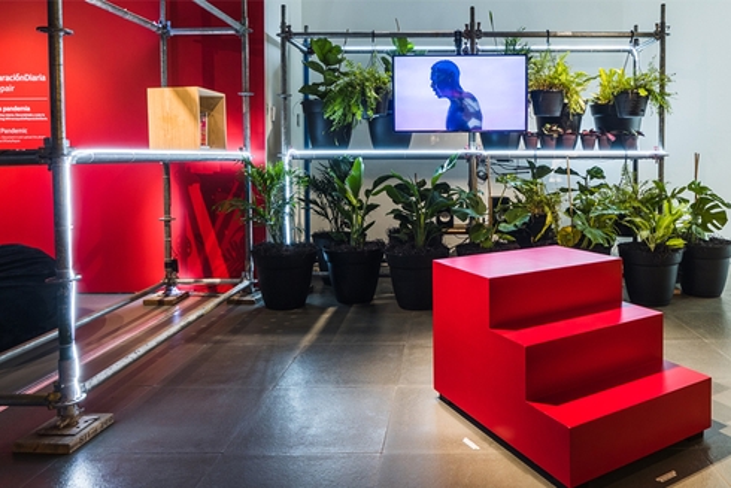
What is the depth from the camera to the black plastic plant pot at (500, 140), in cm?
437.1
